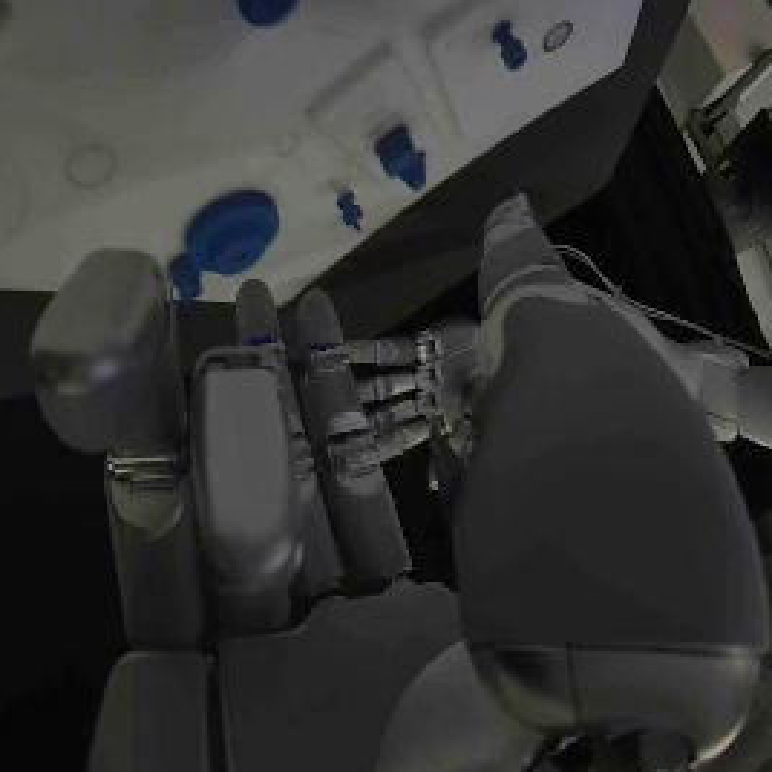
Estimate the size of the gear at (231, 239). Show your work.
Physical span: about 4.3 cm
Opposite edges: (231, 194), (231, 275)
Span in the image = 275 - 194 = 81 px
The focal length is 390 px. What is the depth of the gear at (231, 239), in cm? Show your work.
Depth = focal length * physical span / span in the image = 390 * 4.3 / 81 = 20.7 cm
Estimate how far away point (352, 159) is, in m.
0.231
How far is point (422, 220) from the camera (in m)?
0.377
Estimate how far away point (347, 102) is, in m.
0.184
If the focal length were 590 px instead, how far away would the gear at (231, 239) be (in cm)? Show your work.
Depth = focal length * physical span / span in the image = 590 * 4.3 / 81 = 31.3 cm
